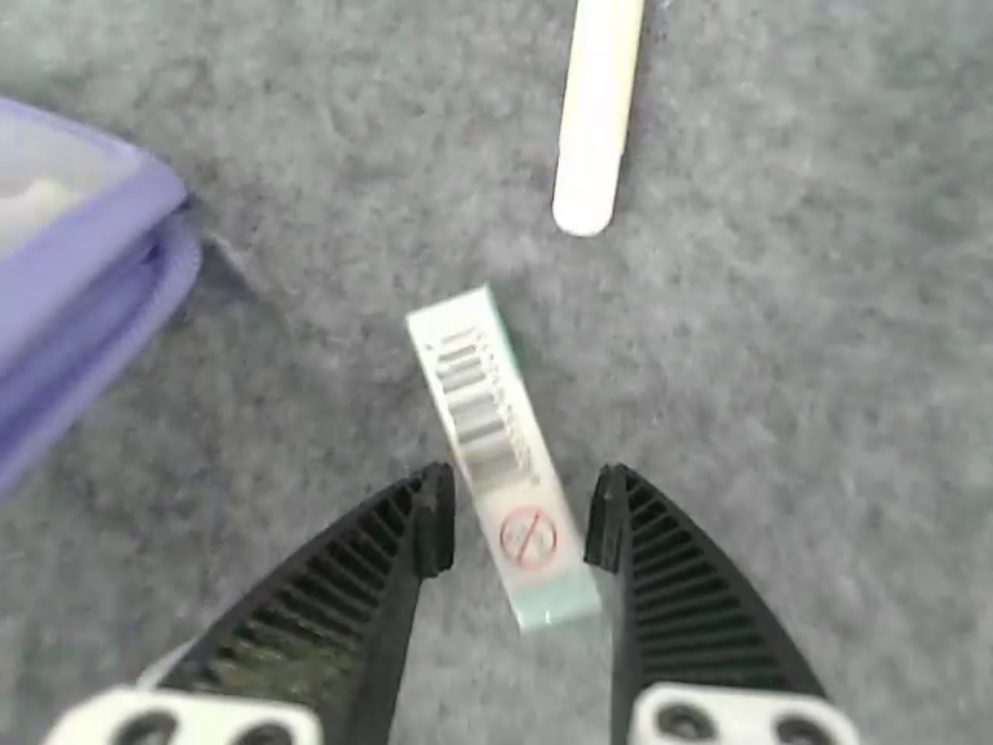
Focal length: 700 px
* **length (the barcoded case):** 2.3in.
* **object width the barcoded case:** 0.6in.
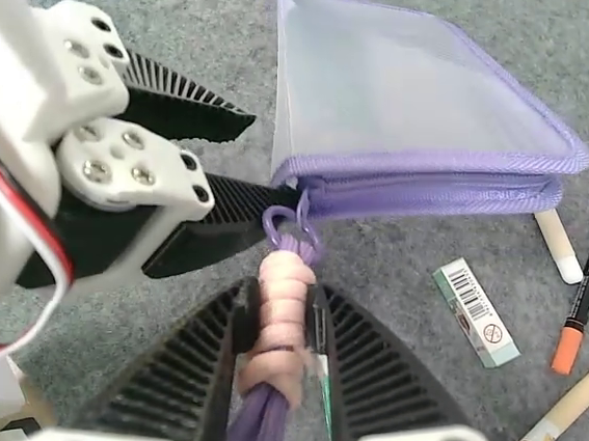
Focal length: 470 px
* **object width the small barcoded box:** 0.8in.
